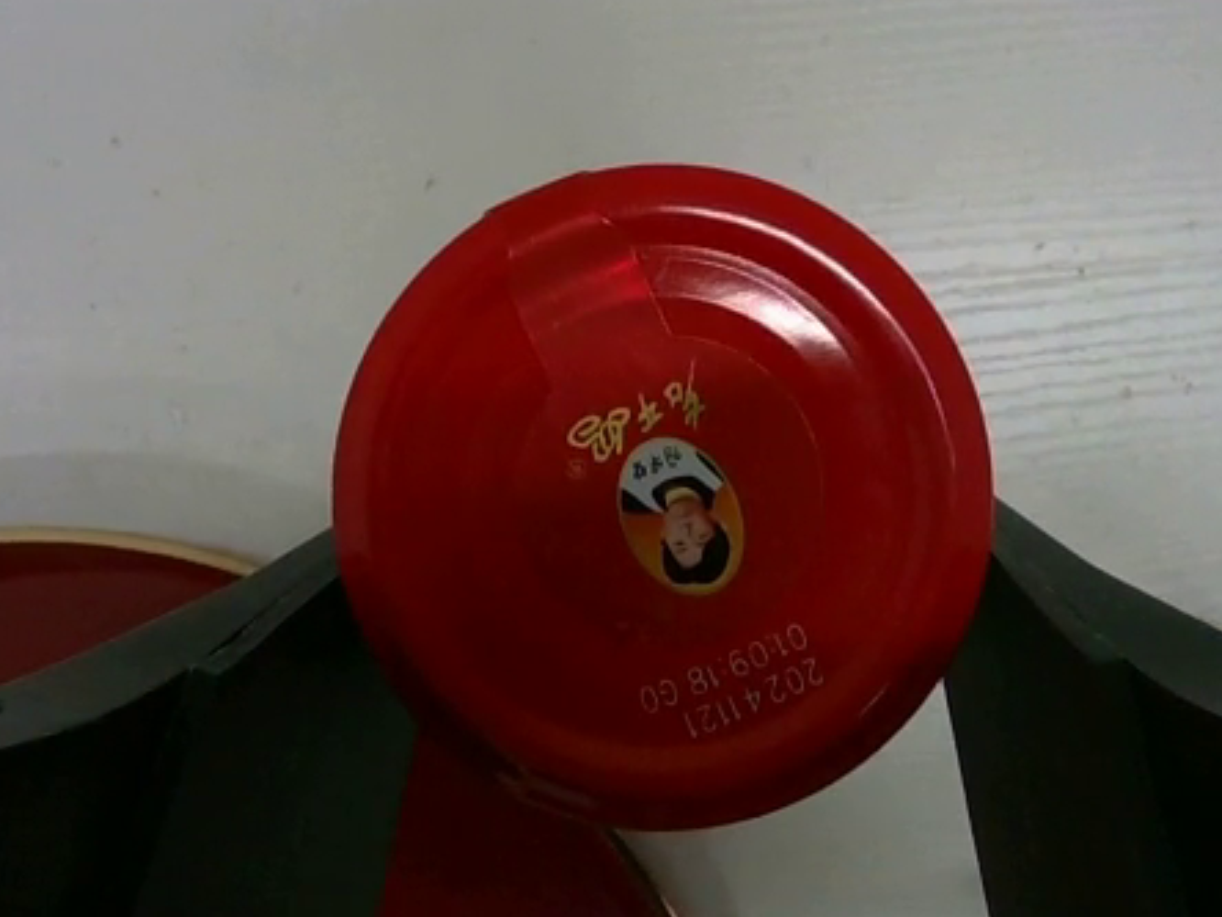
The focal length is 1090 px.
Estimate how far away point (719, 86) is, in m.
0.250
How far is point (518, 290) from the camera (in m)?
0.110
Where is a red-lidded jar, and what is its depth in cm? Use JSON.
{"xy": [664, 450], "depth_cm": 10.8}
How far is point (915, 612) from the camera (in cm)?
10.5
